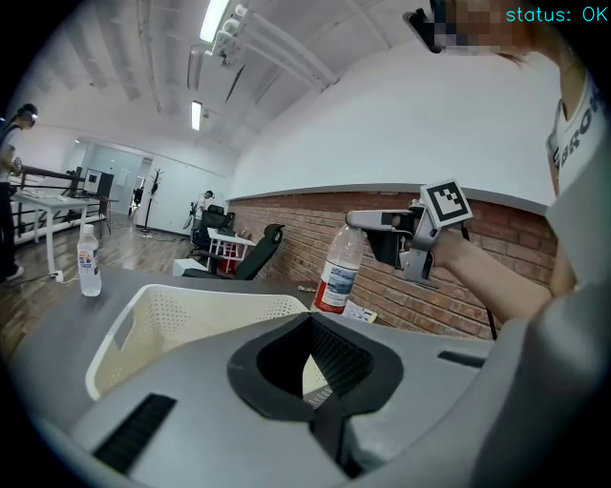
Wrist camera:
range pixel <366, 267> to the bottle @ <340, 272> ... 61.1 centimeters
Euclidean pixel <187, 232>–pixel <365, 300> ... 495.0 centimeters
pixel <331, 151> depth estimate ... 96.0 centimeters
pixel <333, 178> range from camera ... 89.9 centimeters
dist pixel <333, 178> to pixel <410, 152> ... 47.9 centimeters
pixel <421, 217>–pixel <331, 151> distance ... 102.0 centimeters
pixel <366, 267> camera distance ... 78.4 centimeters
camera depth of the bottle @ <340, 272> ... 25.0 centimeters
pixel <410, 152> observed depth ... 55.1 centimeters
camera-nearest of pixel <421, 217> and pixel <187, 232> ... Pixel <421, 217>
